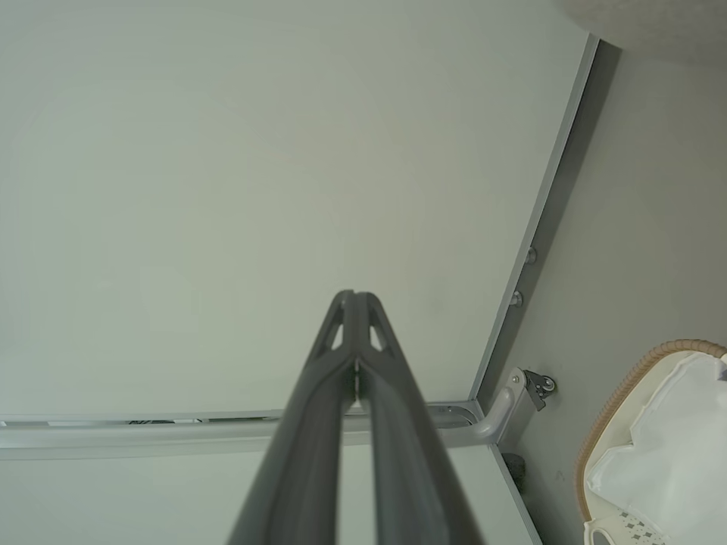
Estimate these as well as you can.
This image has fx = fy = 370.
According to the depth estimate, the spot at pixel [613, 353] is 61.0 cm from the camera.
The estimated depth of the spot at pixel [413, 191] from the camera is 64.5 cm.
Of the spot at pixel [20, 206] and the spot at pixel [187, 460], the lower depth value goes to the spot at pixel [20, 206].
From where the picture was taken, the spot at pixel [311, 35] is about 50.7 cm away.
